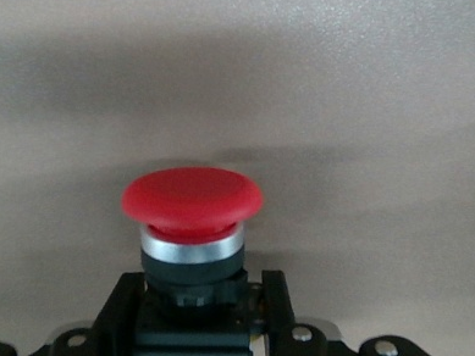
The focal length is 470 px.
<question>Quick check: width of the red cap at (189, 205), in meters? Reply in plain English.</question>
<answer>To fit around the red cap at (189, 205), the fingers should spread 0.037 m.</answer>
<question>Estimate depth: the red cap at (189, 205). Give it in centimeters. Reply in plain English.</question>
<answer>The red cap at (189, 205) sits 12.4 cm from the camera.</answer>
